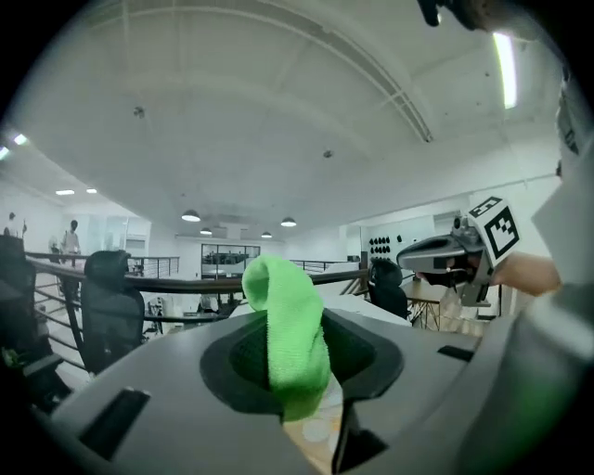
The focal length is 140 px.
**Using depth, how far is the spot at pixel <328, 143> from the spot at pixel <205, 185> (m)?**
3.72 m.

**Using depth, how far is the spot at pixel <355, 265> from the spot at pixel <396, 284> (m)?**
3.11 m.

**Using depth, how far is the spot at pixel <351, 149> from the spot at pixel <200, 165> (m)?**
3.82 m.

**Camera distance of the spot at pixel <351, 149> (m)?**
2.84 m.

